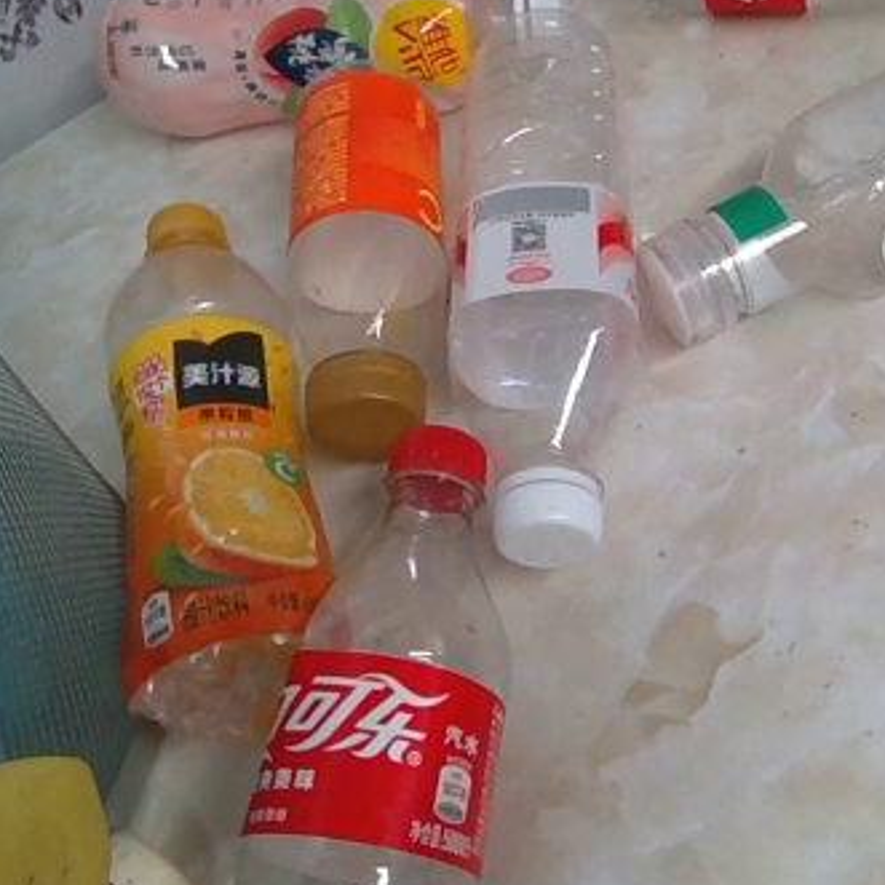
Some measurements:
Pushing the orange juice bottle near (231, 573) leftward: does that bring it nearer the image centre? No
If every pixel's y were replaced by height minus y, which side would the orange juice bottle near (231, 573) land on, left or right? Left
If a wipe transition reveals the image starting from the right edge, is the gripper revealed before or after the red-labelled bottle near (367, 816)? Before
